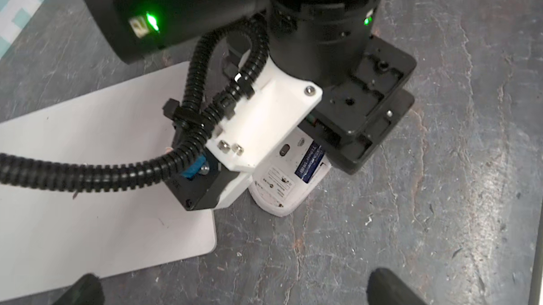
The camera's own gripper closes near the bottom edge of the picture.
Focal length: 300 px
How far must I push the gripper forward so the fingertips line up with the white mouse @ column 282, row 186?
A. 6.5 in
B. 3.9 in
A
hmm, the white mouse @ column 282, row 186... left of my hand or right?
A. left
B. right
B
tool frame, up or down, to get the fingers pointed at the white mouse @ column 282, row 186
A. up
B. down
B
